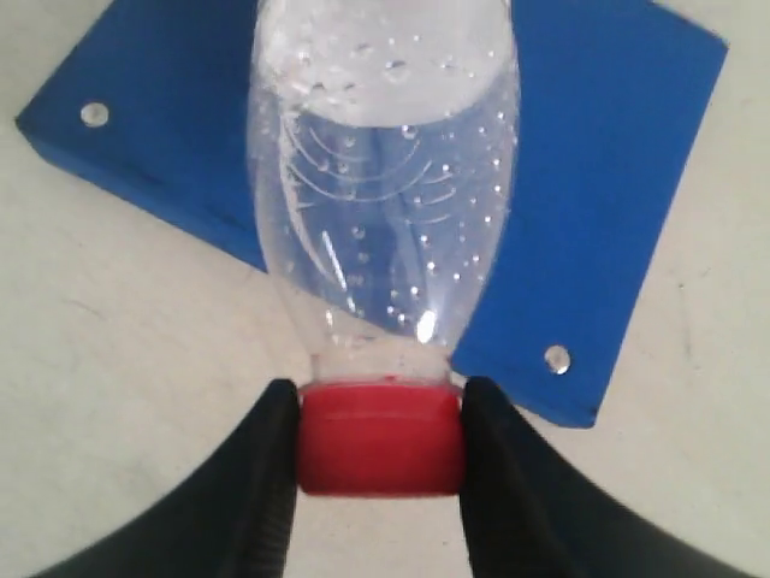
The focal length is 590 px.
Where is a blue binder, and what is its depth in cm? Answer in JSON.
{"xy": [619, 75], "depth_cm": 20.7}
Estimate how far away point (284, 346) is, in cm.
19.6
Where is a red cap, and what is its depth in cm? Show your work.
Pixel: (375, 440)
Edges: (298, 439), (462, 439)
Apparent size = 462 - 298 = 164 px
Actual size: about 2.9 cm
Depth = focal length * actual size / apparent size = 590 * 2.9 / 164 = 10.4 cm
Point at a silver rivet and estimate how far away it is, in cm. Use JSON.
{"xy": [557, 355], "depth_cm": 18.0}
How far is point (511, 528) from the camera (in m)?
0.09
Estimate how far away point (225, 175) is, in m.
0.18
